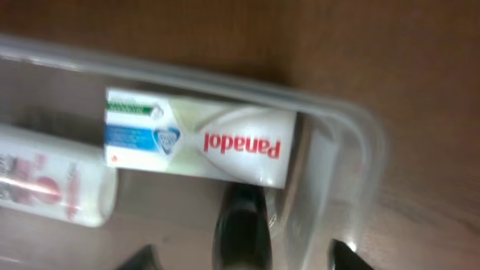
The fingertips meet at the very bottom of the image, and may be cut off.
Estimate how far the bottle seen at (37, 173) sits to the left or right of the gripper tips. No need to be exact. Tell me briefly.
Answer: About 138 millimeters to the left, I think.
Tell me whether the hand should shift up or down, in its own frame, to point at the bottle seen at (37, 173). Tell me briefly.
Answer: The gripper should go down.
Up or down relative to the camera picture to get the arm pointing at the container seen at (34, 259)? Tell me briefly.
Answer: Looks like down.
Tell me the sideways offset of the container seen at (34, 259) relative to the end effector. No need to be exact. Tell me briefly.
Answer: Should be 184 millimeters to the left.
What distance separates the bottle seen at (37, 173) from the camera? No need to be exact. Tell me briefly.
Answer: 198 millimeters, roughly.
